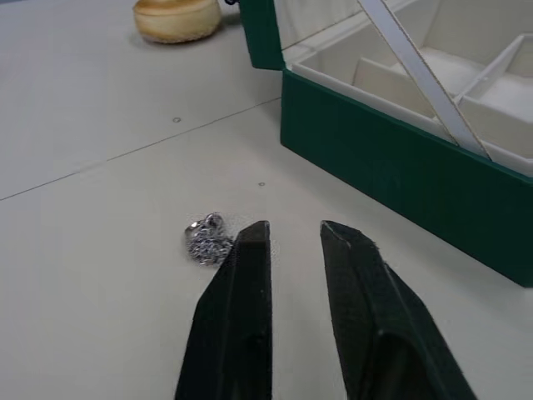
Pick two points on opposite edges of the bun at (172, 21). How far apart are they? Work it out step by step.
True span ≈ 8.6 cm
Edge pixels: (135, 21), (219, 21)
Span in the image = 219 - 135 = 84 px
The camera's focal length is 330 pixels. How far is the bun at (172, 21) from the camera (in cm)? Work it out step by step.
Depth = focal length * true span / span in the image = 330 * 8.6 / 84 = 33.8 cm
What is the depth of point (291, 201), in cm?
20.3
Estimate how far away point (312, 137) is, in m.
0.21
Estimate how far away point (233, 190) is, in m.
0.21
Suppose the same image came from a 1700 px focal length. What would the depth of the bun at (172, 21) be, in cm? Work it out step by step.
Depth = focal length * true span / span in the image = 1700 * 8.6 / 84 = 174.0 cm
